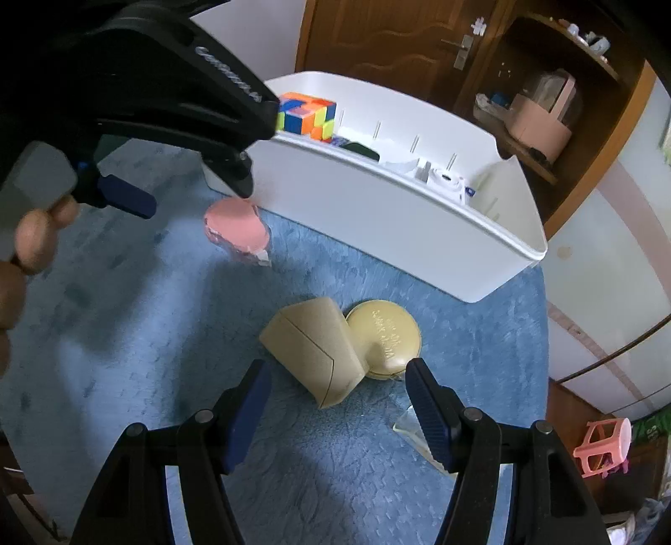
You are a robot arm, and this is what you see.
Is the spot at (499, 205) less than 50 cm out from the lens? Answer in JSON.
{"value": true}
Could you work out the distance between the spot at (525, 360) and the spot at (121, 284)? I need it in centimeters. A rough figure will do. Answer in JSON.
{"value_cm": 35}
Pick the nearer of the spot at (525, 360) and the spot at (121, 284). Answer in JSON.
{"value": "spot at (121, 284)"}
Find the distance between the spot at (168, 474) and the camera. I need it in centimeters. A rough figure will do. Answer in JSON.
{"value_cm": 10}
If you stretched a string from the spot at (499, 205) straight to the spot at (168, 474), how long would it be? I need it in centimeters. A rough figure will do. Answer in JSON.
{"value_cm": 37}
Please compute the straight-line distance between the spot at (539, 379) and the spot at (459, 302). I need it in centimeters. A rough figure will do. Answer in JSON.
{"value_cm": 11}
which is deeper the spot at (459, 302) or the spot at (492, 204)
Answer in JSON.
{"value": "spot at (492, 204)"}
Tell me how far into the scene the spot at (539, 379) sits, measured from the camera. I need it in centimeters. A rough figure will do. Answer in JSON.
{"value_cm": 18}
